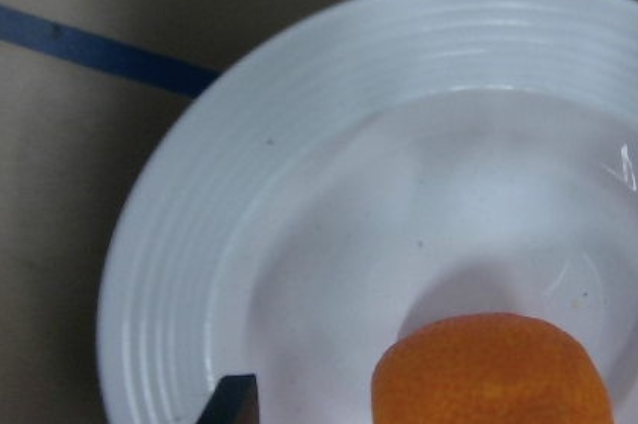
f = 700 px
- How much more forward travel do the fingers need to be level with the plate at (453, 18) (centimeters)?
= 3.7
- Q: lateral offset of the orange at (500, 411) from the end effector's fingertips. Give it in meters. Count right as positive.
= +0.010
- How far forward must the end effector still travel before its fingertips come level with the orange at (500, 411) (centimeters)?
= 1.7
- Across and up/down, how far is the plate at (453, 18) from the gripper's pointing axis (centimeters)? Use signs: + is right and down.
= -0.2, -8.6
